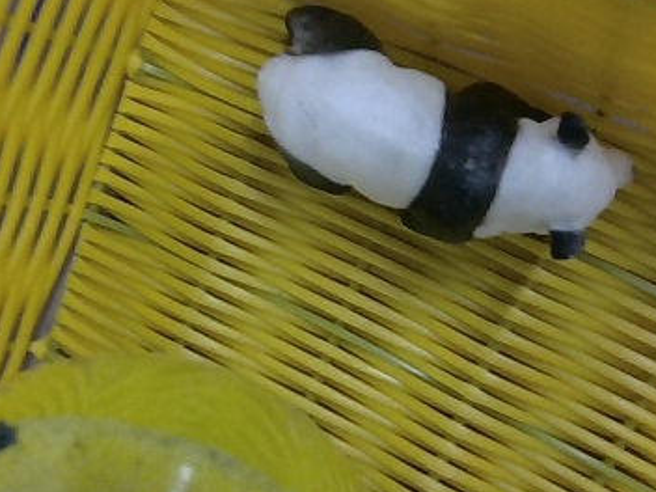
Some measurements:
distance from camera to the point at (625,280): 210 mm.
nearest to cam (the point at (325,123)|the point at (401,431)): The point at (325,123).
camera-to-point at (349,66) distance: 179 mm.
closer to viewer the point at (487,433) vs the point at (278,73): The point at (278,73).
the point at (349,66) to the point at (278,73) straight line: 17 mm.
Distance (the point at (625,280), the point at (401,431)): 68 mm.
